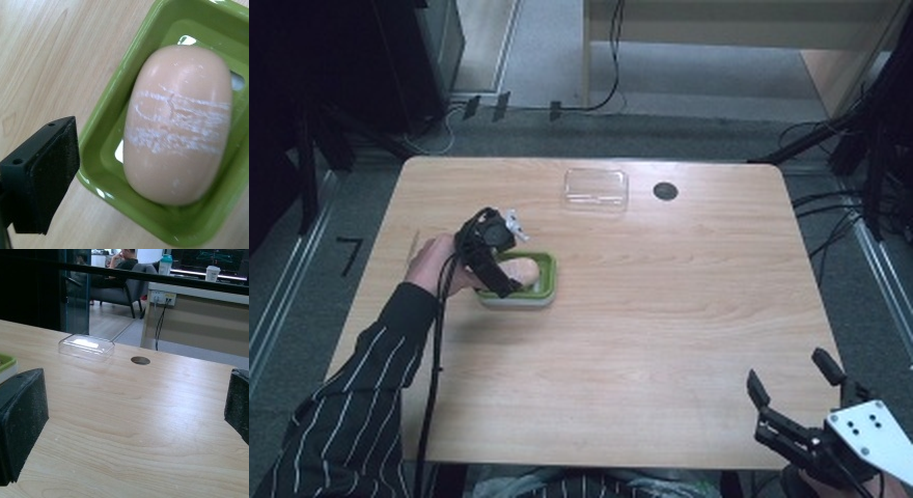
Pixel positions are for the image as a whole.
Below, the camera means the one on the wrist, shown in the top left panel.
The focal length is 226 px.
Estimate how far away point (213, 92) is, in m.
0.115
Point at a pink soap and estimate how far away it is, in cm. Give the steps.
Position in the image: (178, 121)
Edge pixels: (166, 203), (188, 45)
Apparent span = √((188 − 166)² + (203 − 45)²) = 160 px
Real span ≈ 8.7 cm
Depth = focal length × real span / apparent span = 226 × 8.7 / 160 = 12.3 cm
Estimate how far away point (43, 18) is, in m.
0.175
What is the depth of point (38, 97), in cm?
17.5
